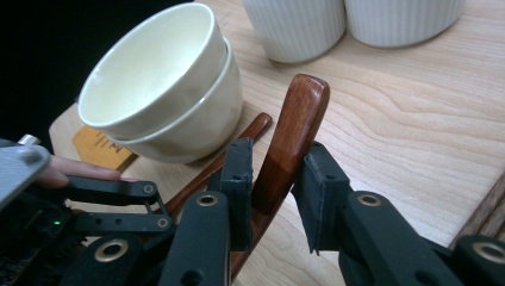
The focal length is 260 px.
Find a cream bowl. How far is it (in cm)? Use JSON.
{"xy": [193, 136], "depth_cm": 18.1}
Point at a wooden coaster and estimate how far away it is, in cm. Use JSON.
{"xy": [100, 151], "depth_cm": 29.6}
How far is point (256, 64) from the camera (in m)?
0.281
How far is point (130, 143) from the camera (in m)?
0.172
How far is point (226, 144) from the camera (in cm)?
22.3
